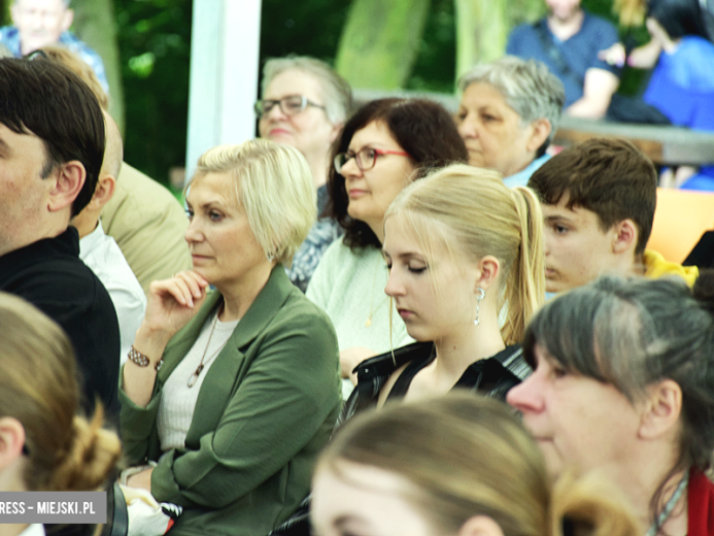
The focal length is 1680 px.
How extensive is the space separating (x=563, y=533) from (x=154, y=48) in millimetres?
13903

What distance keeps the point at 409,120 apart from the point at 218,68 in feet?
11.9

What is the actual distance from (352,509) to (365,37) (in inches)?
507

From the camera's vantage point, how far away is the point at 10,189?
13.3 feet

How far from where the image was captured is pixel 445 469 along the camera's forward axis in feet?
6.91

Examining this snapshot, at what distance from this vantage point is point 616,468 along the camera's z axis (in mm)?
2935

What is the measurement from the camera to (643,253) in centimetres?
572

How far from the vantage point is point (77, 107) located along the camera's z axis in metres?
4.13

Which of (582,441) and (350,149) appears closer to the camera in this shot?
(582,441)

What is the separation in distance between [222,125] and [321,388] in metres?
5.27

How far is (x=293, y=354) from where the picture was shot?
474cm

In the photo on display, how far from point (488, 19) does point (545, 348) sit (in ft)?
36.7

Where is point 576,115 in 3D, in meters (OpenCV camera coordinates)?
(1.45, -1.00, 11.10)

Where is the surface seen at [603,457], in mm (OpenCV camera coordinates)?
(425, 326, 2904)

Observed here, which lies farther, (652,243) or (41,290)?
(652,243)

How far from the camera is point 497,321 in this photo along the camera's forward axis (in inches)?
169

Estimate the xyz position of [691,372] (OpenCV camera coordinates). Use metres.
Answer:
(0.58, 0.18, 2.91)

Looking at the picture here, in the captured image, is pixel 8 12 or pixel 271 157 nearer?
pixel 271 157

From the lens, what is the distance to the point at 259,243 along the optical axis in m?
5.25

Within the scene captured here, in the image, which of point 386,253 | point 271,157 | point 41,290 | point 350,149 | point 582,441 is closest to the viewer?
point 582,441

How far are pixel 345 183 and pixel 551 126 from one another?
1.62 meters

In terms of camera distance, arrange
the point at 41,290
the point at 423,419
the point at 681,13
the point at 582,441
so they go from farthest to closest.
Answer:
the point at 681,13, the point at 41,290, the point at 582,441, the point at 423,419

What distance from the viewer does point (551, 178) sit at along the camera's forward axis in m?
5.58
